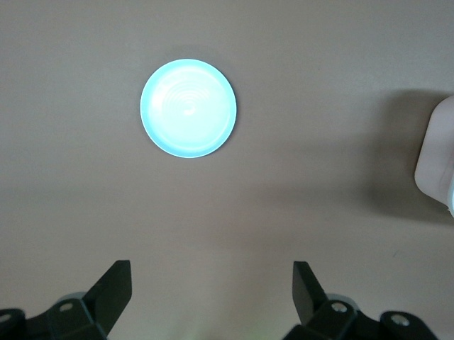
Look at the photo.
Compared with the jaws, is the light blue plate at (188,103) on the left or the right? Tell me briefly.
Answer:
To line up with the light blue plate at (188,103), the gripper must shift left.
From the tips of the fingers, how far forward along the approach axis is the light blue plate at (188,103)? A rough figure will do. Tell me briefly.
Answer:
The axial distance from the jaws to the light blue plate at (188,103) is 39 centimetres.
